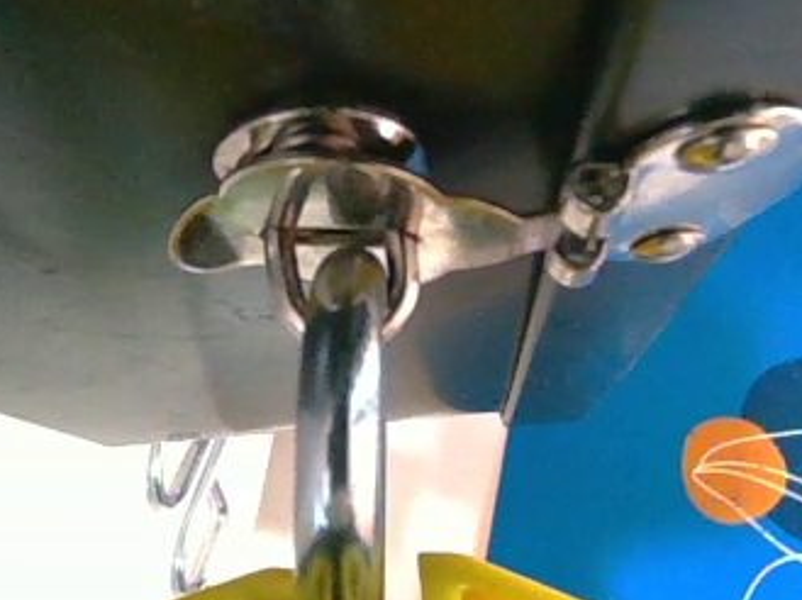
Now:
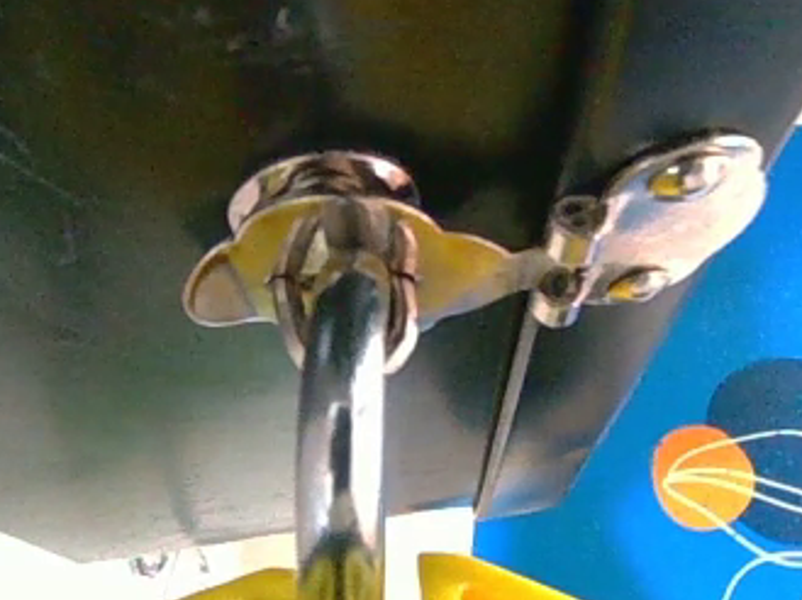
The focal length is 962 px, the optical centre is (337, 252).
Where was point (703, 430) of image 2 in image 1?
[736, 423]
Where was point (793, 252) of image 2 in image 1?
out of view
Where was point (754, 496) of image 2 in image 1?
[785, 493]
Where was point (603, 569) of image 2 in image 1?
[624, 554]
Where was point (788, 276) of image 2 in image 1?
out of view
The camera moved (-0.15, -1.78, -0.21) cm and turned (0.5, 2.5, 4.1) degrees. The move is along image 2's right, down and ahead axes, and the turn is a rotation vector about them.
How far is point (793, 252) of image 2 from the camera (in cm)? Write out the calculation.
Same point in image 1: out of view, so can't triangulate
Depth by eye ~ 59.7 cm
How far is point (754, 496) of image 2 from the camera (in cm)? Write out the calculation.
Same point in image 1: (785, 493)
Lens distortion: small
Corrected for the turn = (785, 493) rotated by (-0.5, -2.5, -4.1) degrees = (752, 467)
Shift in y = 467 - 496 = -29 px
Pixels from centre = 467 - 252 = 215 px
Depth = (focal length * move down - pixels from centre * move ahead) / shift = (962 * (-1.78) - 215 * (-0.21)) / (-29) = (-1712.36 - (-45.15)) / (-29) = -1667.21 / (-29) = 57.5 cm
